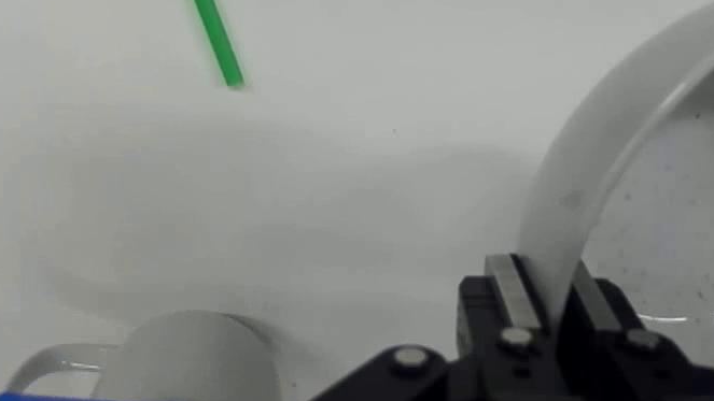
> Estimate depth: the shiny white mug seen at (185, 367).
31.5 cm.
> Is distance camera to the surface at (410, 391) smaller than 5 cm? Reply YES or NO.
NO.
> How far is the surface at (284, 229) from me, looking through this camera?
37.0 cm.
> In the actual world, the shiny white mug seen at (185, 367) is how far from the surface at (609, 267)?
18.5 cm.
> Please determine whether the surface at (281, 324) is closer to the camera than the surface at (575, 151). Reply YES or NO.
NO.
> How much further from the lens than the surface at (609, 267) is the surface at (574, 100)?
13.8 cm.
